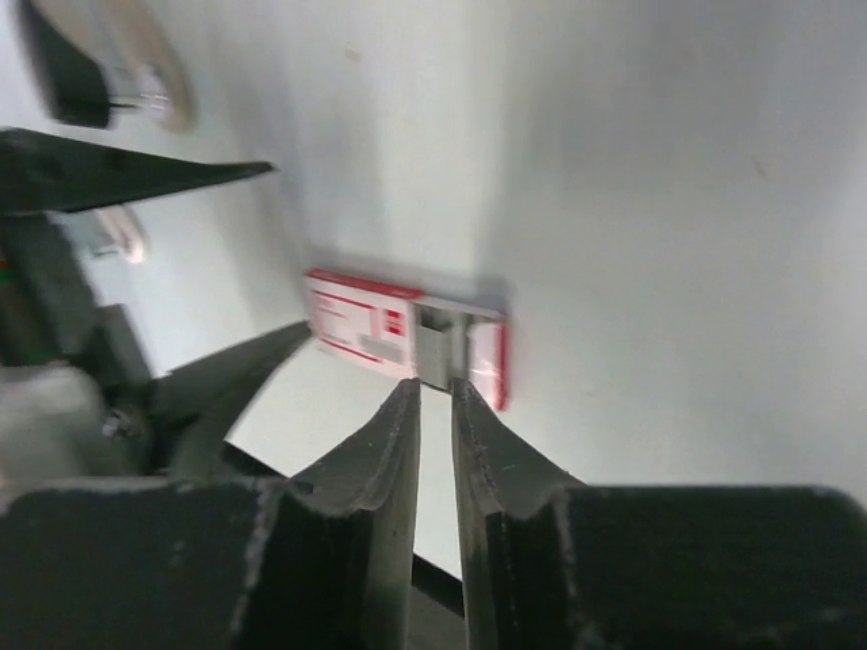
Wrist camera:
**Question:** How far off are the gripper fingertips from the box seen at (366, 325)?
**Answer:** The fingertips are 8.1 cm from the box seen at (366, 325).

